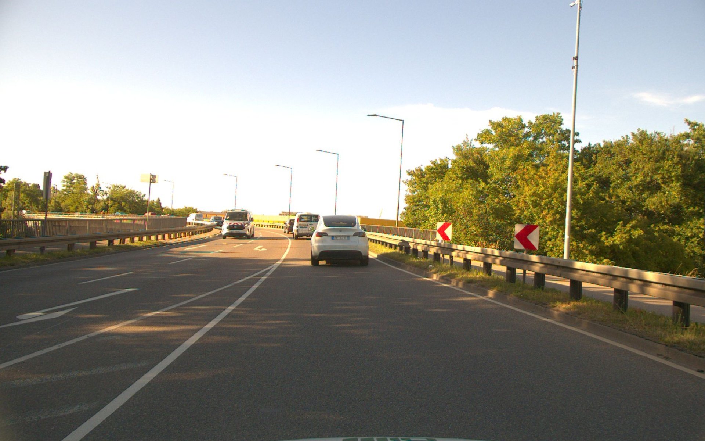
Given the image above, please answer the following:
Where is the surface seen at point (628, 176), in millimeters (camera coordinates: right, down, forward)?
(16835, -2379, 36951)

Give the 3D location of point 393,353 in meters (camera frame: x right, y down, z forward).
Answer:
(0.41, 1.51, 6.89)

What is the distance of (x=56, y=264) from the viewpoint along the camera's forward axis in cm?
1958

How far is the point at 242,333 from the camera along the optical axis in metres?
7.94

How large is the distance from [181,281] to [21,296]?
3.72 meters

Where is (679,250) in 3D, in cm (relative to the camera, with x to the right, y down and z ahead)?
(1604, 160, 2961)

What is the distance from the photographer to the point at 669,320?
8.11 m

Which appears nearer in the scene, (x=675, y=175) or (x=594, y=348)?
(x=594, y=348)

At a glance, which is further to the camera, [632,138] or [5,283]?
[632,138]

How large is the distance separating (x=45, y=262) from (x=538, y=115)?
33135 millimetres

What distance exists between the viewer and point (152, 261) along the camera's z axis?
2125 cm

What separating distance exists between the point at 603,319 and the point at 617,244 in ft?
66.3

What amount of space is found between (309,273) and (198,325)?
8.62m

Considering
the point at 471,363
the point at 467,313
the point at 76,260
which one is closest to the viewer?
the point at 471,363

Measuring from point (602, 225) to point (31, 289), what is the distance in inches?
981

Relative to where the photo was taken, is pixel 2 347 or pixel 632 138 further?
pixel 632 138

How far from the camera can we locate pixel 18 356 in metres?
6.66

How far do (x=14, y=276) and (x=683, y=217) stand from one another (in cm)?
3531

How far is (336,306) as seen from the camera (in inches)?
420

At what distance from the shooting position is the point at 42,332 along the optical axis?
8.08m

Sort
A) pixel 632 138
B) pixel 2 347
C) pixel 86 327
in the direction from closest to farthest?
pixel 2 347, pixel 86 327, pixel 632 138

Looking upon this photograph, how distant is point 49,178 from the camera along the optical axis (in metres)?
20.7

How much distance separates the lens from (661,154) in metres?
36.0
